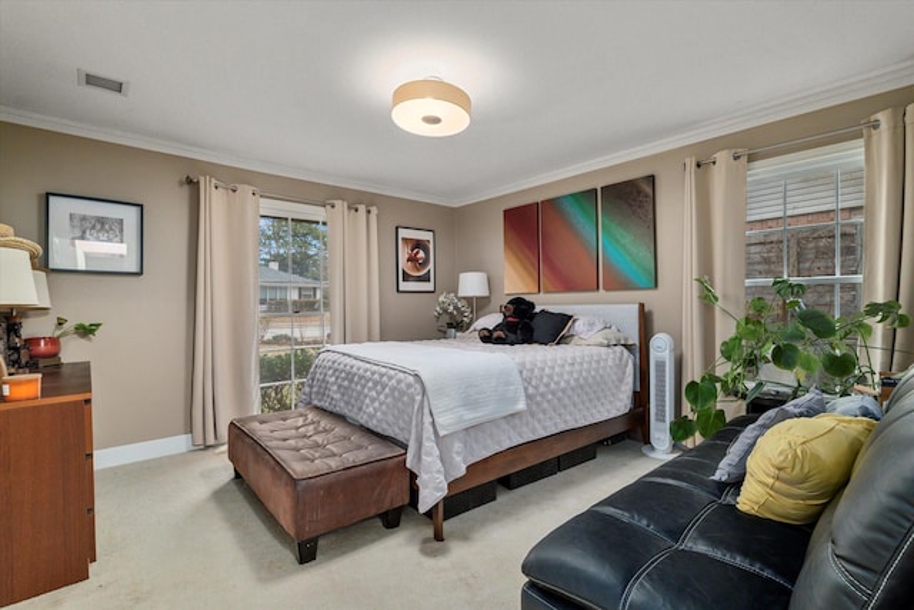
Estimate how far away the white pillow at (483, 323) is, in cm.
446.1
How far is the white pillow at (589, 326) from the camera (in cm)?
365.1
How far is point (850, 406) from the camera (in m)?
1.44
